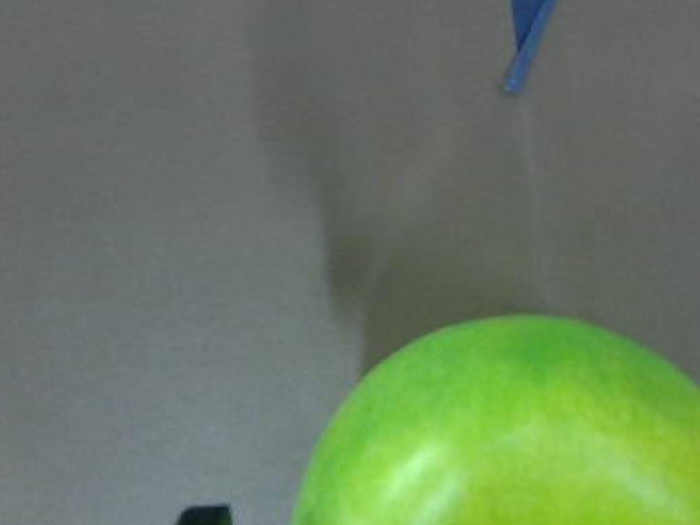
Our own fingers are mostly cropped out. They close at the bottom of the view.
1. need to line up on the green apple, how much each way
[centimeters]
0.1 cm right, 1.3 cm up
